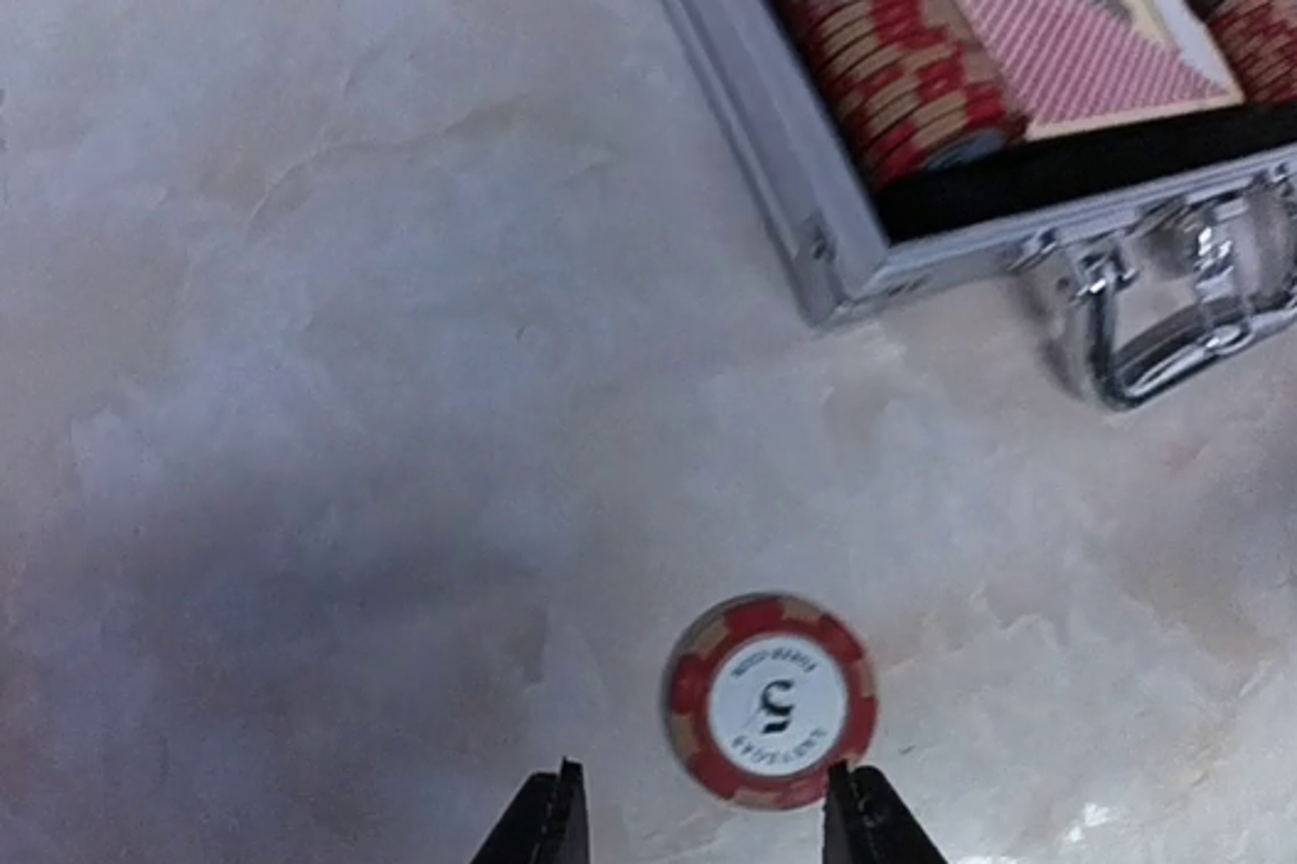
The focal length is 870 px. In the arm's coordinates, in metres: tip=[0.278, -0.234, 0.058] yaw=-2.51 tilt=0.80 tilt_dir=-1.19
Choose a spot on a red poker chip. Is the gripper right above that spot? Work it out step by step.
Red poker chip: at (771, 688)
Spot straight below the gripper: (628, 753)
Gap right in the picture ≈ 0.027 m
Gap up in the picture ≈ 0.011 m
Picture right, in the arm's axes = (cos(yaw), sin(yaw)) = (cos(-2.51), sin(-2.51)) = (-0.807, -0.590)
Picture up, in the arm's axes = (-sin(yaw), cos(yaw)) = (0.590, -0.807)
Move = gap right × picture right + gap up × picture up = 0.027 × (-0.807, -0.590) + 0.011 × (0.590, -0.807) = (-0.015, -0.025) m
New position = tip + move = (0.278, -0.234) + (-0.015, -0.025) = (0.263, -0.259) m
Distance to move = √((-0.015)² + (-0.025)²) = 0.029 m
Lined up (within 0.02 m)? 0.029 ≥ 0.02, so no
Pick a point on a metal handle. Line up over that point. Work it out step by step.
Metal handle: at (1224, 323)
Spot straight below the gripper: (628, 753)
Gap right in the picture ≈ 0.145 m
Gap up in the picture ≈ 0.088 m
Picture right, in the arm's axes = (cos(yaw), sin(yaw)) = (cos(-2.51), sin(-2.51)) = (-0.807, -0.590)
Picture up, in the arm's axes = (-sin(yaw), cos(yaw)) = (0.590, -0.807)
Move = gap right × picture right + gap up × picture up = 0.145 × (-0.807, -0.590) + 0.088 × (0.590, -0.807) = (-0.065, -0.157) m
New position = tip + move = (0.278, -0.234) + (-0.065, -0.157) = (0.213, -0.391) m
Distance to move = √((-0.065)² + (-0.157)²) = 0.170 m
Lined up before the move (within 0.02 m)? 0.170 ≥ 0.02, so no
